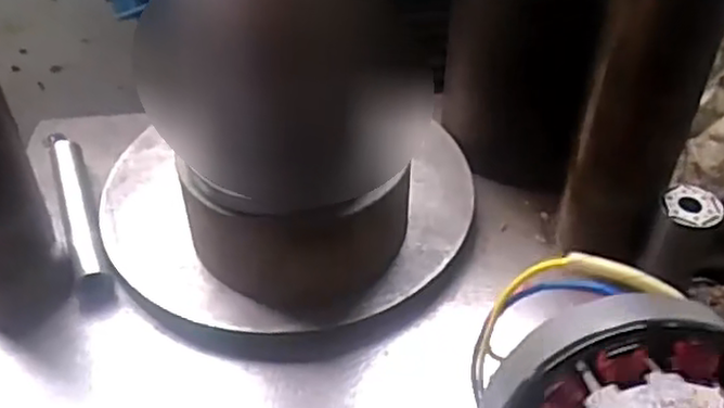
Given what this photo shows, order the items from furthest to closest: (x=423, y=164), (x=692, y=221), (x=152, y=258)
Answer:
(x=423, y=164), (x=152, y=258), (x=692, y=221)

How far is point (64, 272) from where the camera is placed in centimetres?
49.0

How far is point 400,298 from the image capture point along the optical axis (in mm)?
473

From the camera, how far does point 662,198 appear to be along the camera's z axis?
46.4 centimetres

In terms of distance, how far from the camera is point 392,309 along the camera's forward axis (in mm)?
473

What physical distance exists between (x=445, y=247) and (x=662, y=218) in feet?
0.447

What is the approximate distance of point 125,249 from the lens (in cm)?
50.4

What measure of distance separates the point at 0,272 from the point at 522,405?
35.0 cm

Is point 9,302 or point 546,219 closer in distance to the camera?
point 9,302

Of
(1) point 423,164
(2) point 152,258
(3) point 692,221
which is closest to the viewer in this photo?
(3) point 692,221

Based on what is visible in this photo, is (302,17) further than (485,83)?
No

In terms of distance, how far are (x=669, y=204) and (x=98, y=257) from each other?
36.6 centimetres

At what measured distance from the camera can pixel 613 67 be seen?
42.7 cm

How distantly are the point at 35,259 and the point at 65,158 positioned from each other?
11.8 cm

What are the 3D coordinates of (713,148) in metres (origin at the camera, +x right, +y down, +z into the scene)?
(0.303, -0.048, 0.647)

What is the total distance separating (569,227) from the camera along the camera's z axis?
51.4 centimetres

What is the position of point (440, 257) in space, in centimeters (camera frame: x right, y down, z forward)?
(5.2, 3.5, 49.5)

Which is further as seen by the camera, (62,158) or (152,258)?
(62,158)

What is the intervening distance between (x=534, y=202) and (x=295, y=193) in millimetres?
186

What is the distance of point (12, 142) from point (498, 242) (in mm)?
320

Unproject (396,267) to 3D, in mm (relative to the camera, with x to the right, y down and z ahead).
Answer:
(22, 41, 492)

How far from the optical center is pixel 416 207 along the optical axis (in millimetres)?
529

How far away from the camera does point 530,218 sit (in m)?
0.552
